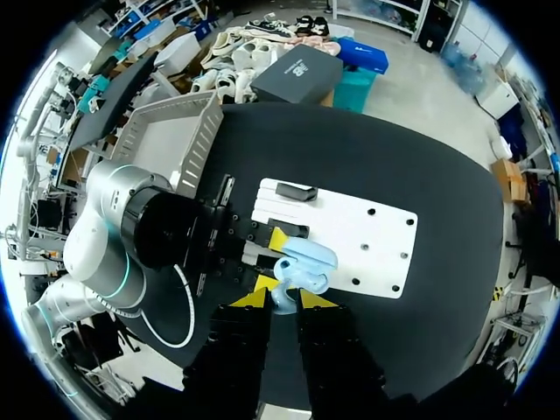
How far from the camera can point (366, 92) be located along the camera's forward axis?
2.841ft

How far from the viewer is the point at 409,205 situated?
288 mm

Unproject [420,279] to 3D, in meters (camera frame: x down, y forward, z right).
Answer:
(0.114, 0.269, 0.261)

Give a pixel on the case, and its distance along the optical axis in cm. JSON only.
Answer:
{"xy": [308, 255], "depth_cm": 14.2}

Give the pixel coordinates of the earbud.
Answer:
[282,297]

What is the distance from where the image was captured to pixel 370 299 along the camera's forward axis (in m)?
0.282

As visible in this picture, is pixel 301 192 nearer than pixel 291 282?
No

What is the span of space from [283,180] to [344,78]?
0.978 meters

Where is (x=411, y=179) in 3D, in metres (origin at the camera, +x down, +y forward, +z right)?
(-0.078, 0.292, 0.249)

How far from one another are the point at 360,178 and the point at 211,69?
94.5 cm

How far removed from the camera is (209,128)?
0.332m

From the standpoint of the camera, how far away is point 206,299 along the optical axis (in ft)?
1.080

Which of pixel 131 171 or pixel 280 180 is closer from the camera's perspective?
pixel 131 171

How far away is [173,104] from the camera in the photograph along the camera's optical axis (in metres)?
0.336

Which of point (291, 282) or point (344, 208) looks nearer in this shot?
point (291, 282)

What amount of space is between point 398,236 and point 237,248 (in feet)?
0.950

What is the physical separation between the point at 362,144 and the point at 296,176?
0.483ft

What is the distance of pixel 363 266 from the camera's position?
0.932ft

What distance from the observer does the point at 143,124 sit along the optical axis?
1.321ft
